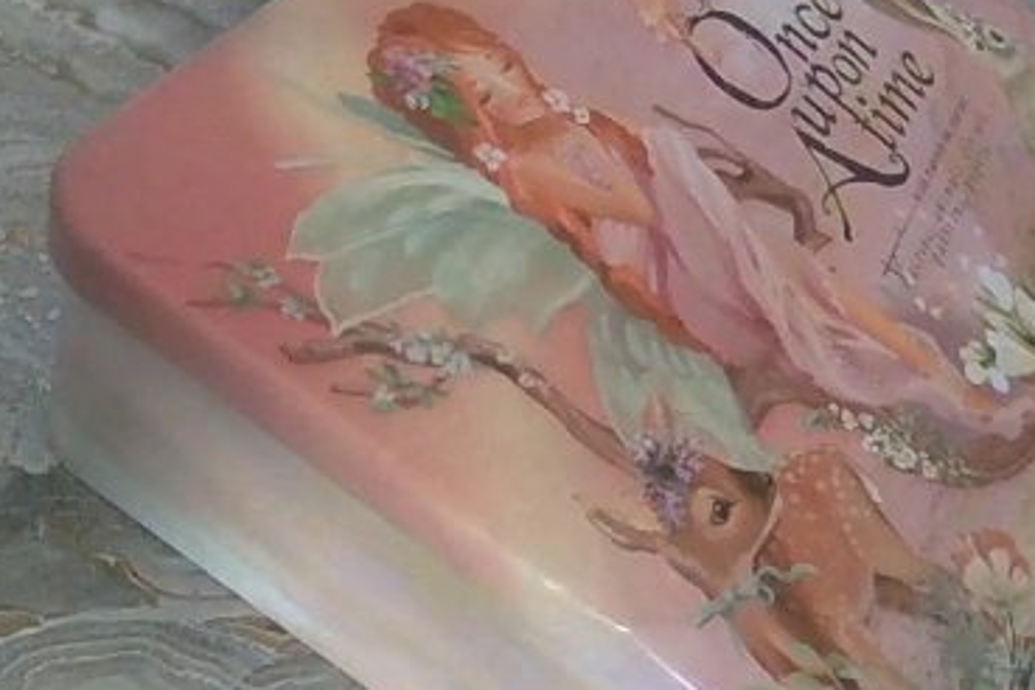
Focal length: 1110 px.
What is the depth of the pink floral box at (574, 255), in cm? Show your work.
Real size ~ 17.7 cm
Edges: (277, 0), (1032, 649)
Apparent size = sqrt((1032 - 277)**2 + (649 - 0)**2) = 996 px
Depth = focal length * real size / apparent size = 1110 * 17.7 / 996 = 19.7 cm
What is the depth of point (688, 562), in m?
0.18
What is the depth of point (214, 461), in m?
0.18
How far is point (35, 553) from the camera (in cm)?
21.1
